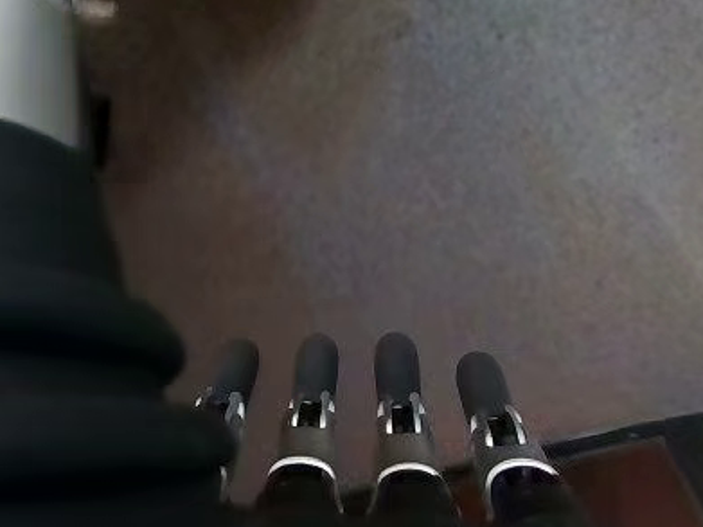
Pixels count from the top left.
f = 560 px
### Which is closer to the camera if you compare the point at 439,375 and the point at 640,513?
The point at 640,513.

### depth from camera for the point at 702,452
Approx. 58.3 centimeters.

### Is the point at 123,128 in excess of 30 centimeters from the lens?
Yes.

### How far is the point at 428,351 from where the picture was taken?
Approx. 64.8 centimeters.

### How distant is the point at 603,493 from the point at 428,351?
Approx. 22.1 centimeters.

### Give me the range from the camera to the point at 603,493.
Approx. 60.9 centimeters.

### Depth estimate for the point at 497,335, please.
Approx. 62.1 centimeters.

